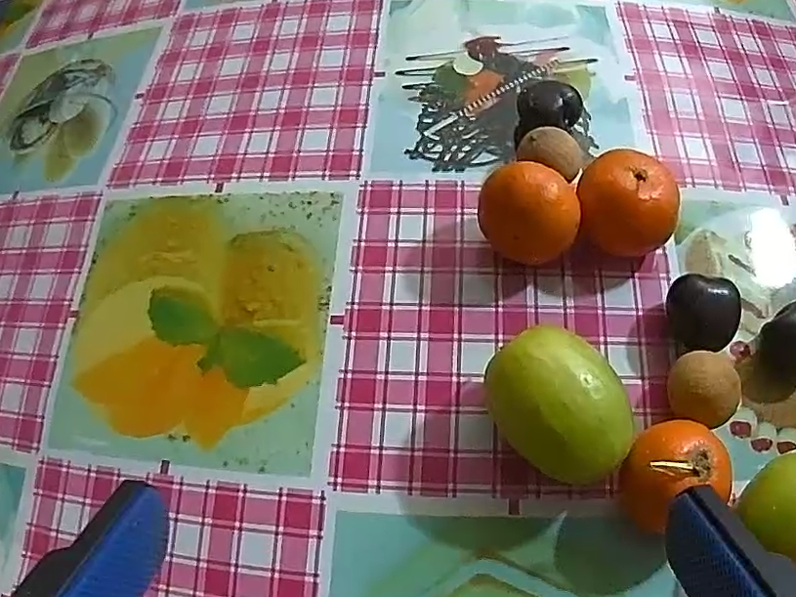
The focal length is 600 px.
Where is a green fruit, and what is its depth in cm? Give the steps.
Pixel: (556, 399)
Endpoints: (500, 350), (622, 460)
Size in pixels = √((622 − 500)² + (460 − 350)²) = 164 px
Actual size ≈ 4.9 cm
Distance = focal length × actual size ÷ size in pixels = 600 × 4.9 ÷ 164 = 17.9 cm
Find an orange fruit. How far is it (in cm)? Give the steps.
Pixel: (528, 209)
Endpoints: (529, 161), (529, 265)
Size in pixels = 265 − 161 = 104 px
Actual size ≈ 3.6 cm
Distance = focal length × actual size ÷ size in pixels = 600 × 3.6 ÷ 104 = 20.8 cm
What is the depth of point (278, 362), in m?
0.21
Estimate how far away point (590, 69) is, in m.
0.26
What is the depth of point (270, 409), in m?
0.21
